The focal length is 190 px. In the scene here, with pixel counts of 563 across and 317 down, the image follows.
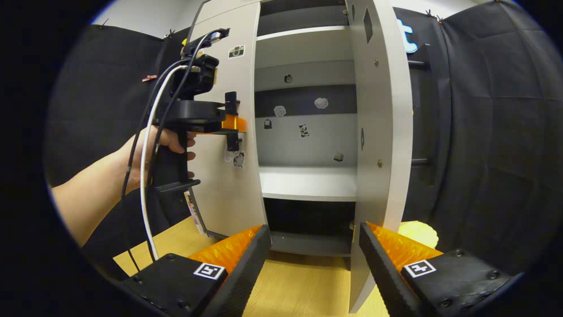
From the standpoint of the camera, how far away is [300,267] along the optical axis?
19.14 inches

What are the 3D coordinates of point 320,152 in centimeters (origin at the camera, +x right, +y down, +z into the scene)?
(13.4, -2.4, 62.4)

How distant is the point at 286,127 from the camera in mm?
641

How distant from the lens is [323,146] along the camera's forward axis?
2.016 ft

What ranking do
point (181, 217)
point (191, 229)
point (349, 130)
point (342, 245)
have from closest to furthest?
point (342, 245) < point (349, 130) < point (191, 229) < point (181, 217)

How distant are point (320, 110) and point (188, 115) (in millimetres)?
489

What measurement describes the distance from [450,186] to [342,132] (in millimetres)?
698

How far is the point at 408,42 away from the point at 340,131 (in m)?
0.711

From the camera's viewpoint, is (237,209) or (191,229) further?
(191,229)

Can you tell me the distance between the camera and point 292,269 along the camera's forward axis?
482 mm

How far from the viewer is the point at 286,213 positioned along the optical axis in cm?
67.2

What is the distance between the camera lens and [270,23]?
0.491 meters

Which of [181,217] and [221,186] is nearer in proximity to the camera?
[221,186]

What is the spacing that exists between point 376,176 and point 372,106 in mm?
84

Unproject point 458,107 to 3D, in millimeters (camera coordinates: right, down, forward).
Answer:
(834, -266, 524)

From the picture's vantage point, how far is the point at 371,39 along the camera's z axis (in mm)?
119

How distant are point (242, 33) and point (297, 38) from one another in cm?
14.6

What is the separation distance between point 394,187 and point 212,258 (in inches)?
5.31

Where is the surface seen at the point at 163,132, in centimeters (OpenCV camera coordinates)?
(-14.8, -3.1, 18.9)

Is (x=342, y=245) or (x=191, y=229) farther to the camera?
(x=191, y=229)

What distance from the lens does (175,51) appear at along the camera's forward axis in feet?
2.782

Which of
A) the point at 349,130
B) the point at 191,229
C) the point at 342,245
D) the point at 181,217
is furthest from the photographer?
the point at 181,217

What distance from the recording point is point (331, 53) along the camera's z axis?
46.7cm
